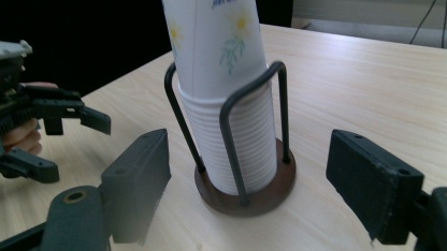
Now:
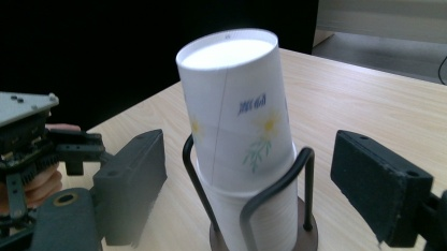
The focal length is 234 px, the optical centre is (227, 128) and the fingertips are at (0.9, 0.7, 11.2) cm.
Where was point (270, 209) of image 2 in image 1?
[246, 119]
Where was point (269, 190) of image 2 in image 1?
[244, 89]
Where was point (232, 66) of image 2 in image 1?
out of view
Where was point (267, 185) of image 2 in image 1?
[242, 85]
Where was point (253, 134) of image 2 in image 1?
[226, 30]
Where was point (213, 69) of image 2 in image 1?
out of view
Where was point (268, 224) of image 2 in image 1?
[245, 139]
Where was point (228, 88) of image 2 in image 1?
out of view
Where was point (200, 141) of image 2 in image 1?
[179, 46]
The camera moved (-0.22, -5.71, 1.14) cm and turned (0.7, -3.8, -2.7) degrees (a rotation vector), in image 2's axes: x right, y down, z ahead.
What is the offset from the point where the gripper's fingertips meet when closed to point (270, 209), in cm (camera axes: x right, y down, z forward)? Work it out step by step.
Same point in image 1: (246, 119)
Lens distortion: small
With the camera's turn undone = (246, 119) rotated by (-0.7, 3.8, 2.7) degrees = (262, 123)
Disparity in y = 123 - 209 = -86 px
Pixels from centre = 123 - 128 = -5 px
Depth = (focal length · move down - pixels from centre · move ahead) / disparity = (234 · (-5.71) - (-5) · 1.14) / (-86) = (-1336.14 - (-5.7)) / (-86) = -1330.44 / (-86) = 15.5 cm
Right of the camera = (x - centre x) · depth / focal length = (270 - 227) · 15.5 / 234 = 2.8 cm
Down from the camera = (y - centre y) · depth / focal length = (209 - 128) · 15.5 / 234 = 5.4 cm
Offset = (right, down, depth) - fingertips = (2.8, 5.4, 15.5) - (0.9, 0.7, 11.2) = (1.9, 4.7, 4.3) cm
Between the fingers? no
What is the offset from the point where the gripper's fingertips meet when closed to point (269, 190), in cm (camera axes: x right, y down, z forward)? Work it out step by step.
Same point in image 1: (244, 89)
Lens distortion: small
With the camera's turn undone = (244, 89) rotated by (-0.7, 3.8, 2.7) degrees = (261, 93)
Disparity in y = 93 - 190 = -97 px
Pixels from centre = 93 - 128 = -35 px
Depth = (focal length · move down - pixels from centre · move ahead) / disparity = (234 · (-5.71) - (-35) · 1.14) / (-97) = (-1336.14 - (-39.9)) / (-97) = -1296.24 / (-97) = 13.4 cm
Right of the camera = (x - centre x) · depth / focal length = (269 - 227) · 13.4 / 234 = 2.4 cm
Down from the camera = (y - centre y) · depth / focal length = (190 - 128) · 13.4 / 234 = 3.6 cm
Offset = (right, down, depth) - fingertips = (2.4, 3.6, 13.4) - (0.9, 0.7, 11.2) = (1.5, 2.9, 2.2) cm
Between the fingers? no
